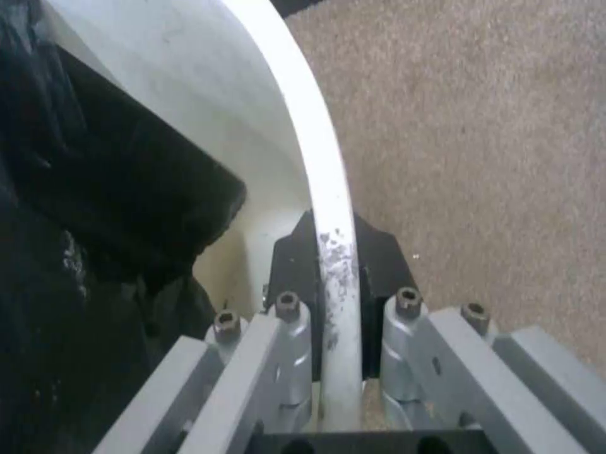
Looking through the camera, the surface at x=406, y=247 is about 338 millimeters away.
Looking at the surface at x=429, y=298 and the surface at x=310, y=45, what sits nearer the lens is the surface at x=429, y=298.
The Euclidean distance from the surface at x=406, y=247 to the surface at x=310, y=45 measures 240 millimeters.
